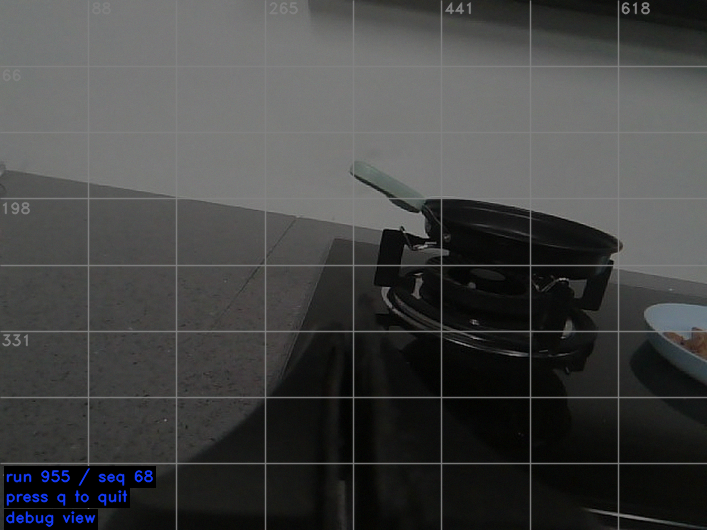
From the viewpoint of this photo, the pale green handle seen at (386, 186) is 398 mm away.
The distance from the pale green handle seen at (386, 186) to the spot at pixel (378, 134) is 331 mm.
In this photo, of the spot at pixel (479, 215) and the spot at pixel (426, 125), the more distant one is the spot at pixel (426, 125).
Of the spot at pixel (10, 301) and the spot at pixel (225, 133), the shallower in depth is the spot at pixel (10, 301).
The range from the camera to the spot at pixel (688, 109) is 684 mm.
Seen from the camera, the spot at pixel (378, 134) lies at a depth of 714 mm.
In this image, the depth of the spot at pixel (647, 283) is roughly 695 mm.
